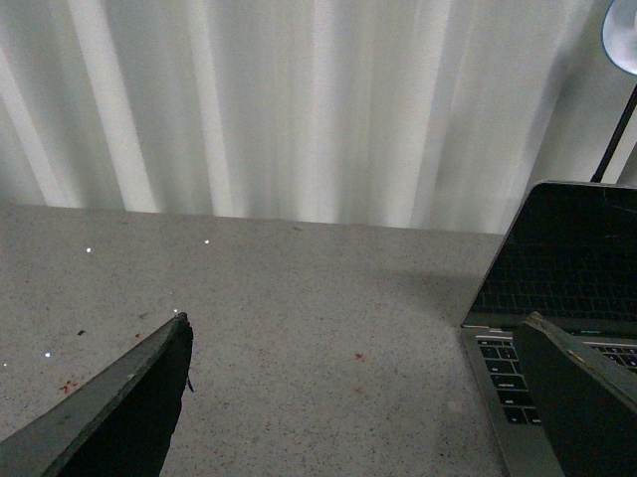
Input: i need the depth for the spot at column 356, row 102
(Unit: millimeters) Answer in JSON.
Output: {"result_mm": 572}
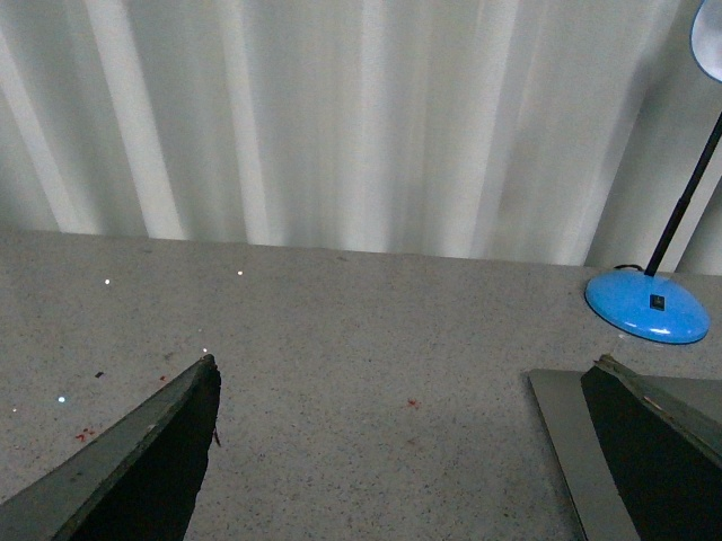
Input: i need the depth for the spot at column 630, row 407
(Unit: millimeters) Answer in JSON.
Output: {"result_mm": 85}
